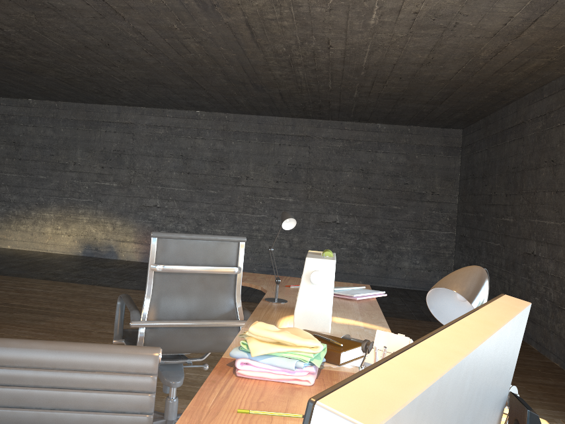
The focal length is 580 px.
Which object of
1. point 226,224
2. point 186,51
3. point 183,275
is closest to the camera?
point 183,275

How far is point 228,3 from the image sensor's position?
395 cm

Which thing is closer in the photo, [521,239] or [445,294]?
[445,294]

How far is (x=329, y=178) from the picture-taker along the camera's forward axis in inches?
375

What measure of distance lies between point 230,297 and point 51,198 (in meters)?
8.13

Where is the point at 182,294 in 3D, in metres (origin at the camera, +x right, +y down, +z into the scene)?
(-0.45, 0.36, 2.61)

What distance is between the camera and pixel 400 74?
226 inches

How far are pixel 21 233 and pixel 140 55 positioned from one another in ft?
18.2

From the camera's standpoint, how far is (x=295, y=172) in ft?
31.4

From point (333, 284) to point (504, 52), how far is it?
336 cm

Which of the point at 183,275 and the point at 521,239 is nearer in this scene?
the point at 183,275

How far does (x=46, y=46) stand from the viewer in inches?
225

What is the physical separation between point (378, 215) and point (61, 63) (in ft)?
17.5

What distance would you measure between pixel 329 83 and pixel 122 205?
486 cm

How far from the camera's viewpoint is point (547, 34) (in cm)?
412

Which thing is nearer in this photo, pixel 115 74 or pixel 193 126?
pixel 115 74

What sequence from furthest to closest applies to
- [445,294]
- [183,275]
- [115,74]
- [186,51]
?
[115,74]
[186,51]
[183,275]
[445,294]

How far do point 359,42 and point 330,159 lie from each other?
4.87 metres

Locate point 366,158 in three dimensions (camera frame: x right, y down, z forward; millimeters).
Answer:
(1360, -872, 9465)

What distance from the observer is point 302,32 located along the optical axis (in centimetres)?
453

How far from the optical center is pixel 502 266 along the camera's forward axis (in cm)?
679

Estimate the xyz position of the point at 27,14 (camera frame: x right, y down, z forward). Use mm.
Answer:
(-2092, -1611, 4606)

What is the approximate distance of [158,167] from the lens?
974 centimetres
